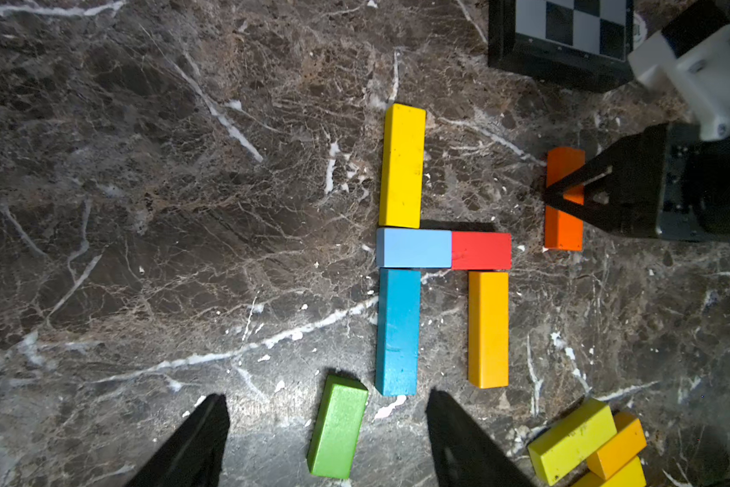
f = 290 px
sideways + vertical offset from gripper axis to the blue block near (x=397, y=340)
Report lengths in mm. Move 57 mm right and 78 mm down.
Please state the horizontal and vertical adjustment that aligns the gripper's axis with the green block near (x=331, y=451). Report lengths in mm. It's 6 mm right and 133 mm down.
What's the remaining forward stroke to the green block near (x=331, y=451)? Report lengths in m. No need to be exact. Still 0.06 m.
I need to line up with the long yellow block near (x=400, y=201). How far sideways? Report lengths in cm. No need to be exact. Just about 6 cm right.
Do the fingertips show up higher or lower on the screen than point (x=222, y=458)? In the picture, the fingertips appear higher than point (x=222, y=458).
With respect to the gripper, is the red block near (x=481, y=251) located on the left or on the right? Right, as far as I can tell.
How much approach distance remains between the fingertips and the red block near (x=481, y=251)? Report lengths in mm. Approx. 151 mm.
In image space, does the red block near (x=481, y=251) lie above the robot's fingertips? Yes.
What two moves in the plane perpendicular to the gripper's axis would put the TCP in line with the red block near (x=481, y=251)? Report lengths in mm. It's 133 mm right and 31 mm down in the gripper's frame.
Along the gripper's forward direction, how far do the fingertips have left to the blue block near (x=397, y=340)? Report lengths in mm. Approximately 105 mm.
